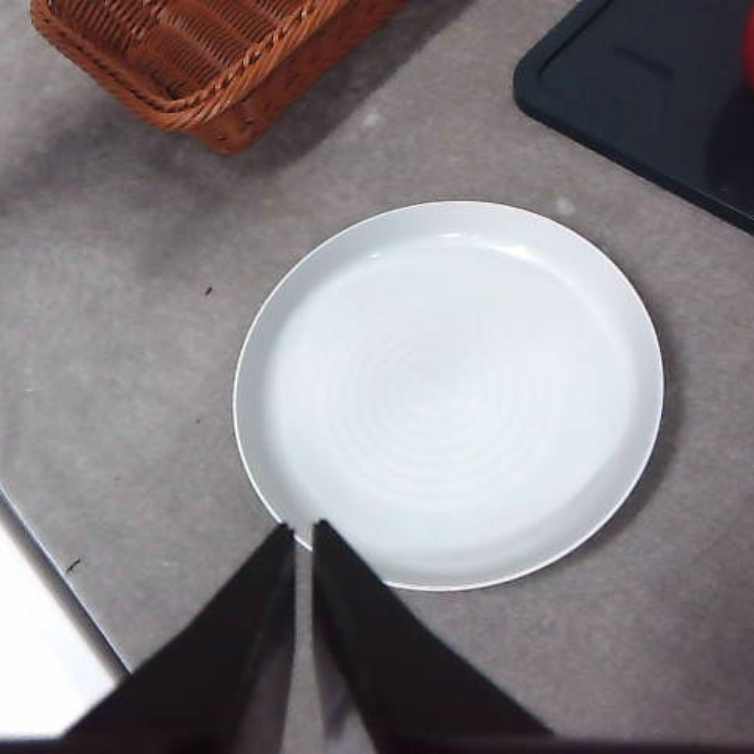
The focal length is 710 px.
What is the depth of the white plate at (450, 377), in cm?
30.5
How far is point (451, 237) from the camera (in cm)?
35.3
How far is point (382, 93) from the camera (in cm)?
41.6
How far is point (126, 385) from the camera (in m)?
0.383
